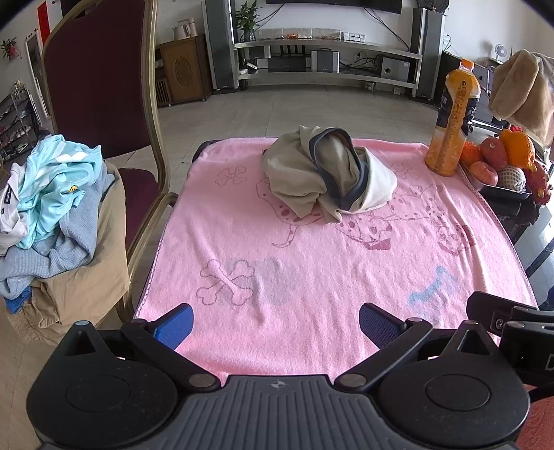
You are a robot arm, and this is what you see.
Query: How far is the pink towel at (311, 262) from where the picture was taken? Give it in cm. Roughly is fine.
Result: 38 centimetres
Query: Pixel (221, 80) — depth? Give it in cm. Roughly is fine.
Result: 197 centimetres
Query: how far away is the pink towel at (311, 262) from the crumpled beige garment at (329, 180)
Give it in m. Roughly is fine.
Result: 0.14 metres
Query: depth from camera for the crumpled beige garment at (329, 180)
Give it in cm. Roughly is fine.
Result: 42 centimetres
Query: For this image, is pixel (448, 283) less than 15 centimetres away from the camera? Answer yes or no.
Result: No
